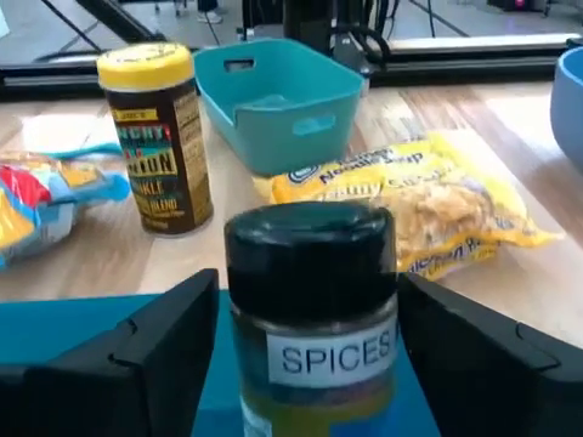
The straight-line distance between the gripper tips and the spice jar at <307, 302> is 3.1 cm.
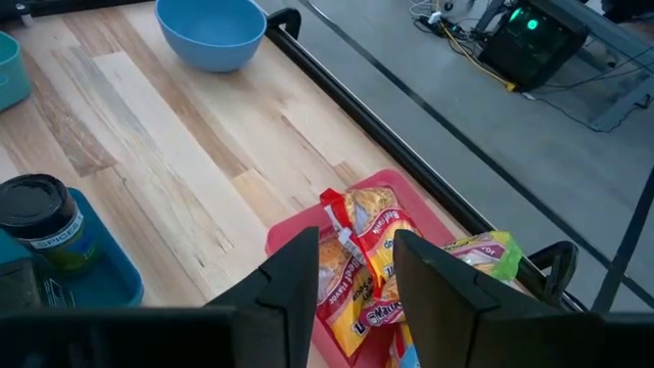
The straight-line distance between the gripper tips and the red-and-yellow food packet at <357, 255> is 22.1 cm.
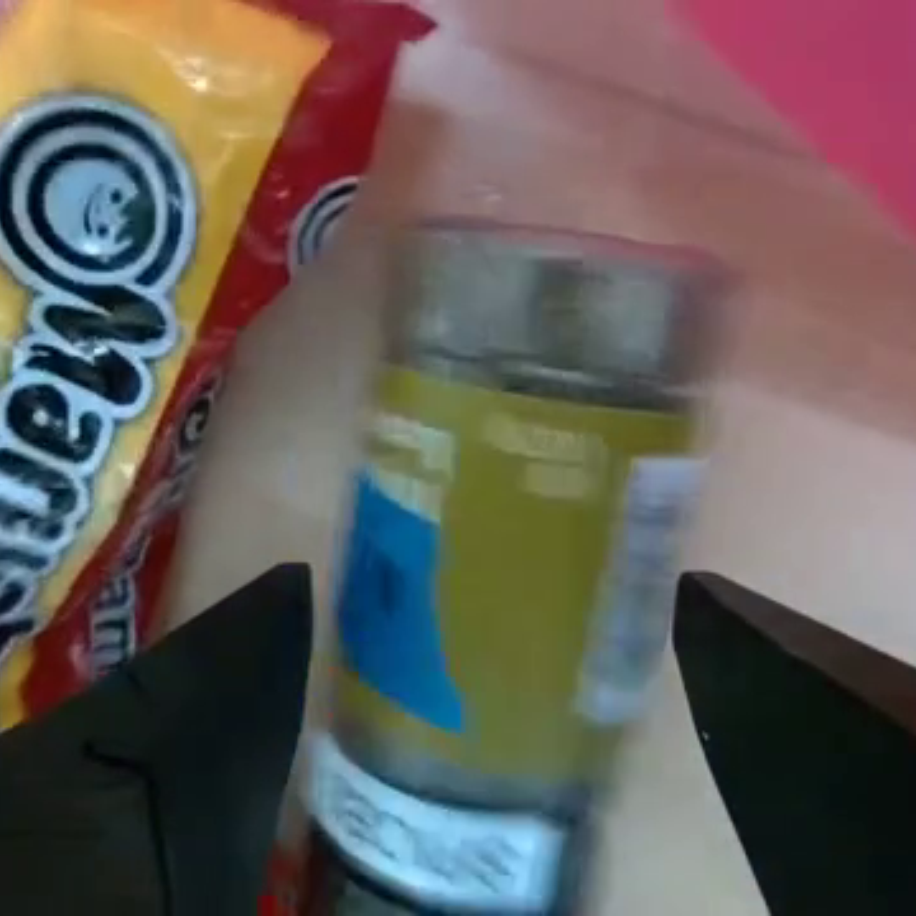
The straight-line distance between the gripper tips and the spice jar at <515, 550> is 1.4 cm.
